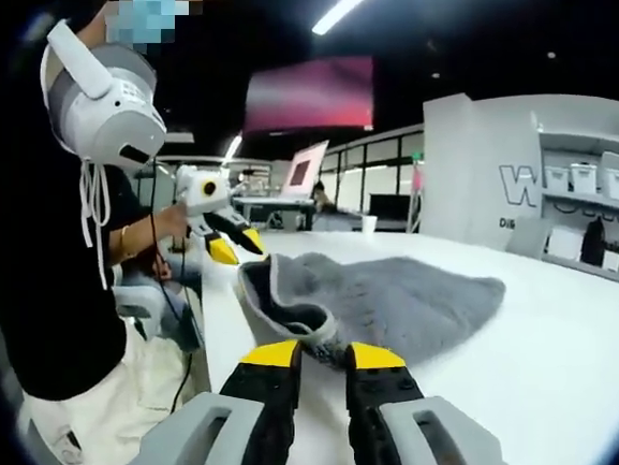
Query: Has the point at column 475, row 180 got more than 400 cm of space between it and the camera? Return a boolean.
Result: False
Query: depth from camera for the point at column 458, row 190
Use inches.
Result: 90.9 in
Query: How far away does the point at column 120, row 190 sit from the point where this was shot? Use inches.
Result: 28.4 in
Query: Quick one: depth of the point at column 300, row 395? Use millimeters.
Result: 117 mm
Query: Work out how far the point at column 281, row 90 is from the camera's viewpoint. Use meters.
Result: 0.876 m
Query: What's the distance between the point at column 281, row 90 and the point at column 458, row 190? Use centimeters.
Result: 241.3 cm
